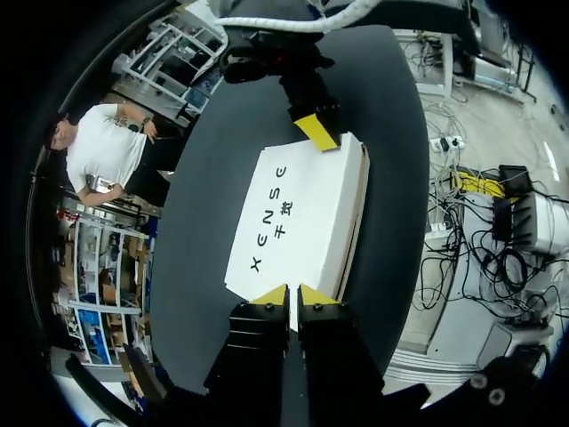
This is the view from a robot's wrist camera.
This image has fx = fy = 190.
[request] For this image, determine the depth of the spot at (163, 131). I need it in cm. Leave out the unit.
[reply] 149.8
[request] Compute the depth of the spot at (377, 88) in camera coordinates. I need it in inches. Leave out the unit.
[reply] 8.9
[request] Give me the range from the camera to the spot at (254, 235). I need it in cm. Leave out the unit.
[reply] 21.7
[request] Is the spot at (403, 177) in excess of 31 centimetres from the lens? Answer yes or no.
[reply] No.
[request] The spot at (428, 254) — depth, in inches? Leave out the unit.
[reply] 27.4
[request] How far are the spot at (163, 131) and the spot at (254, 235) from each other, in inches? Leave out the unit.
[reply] 82.9
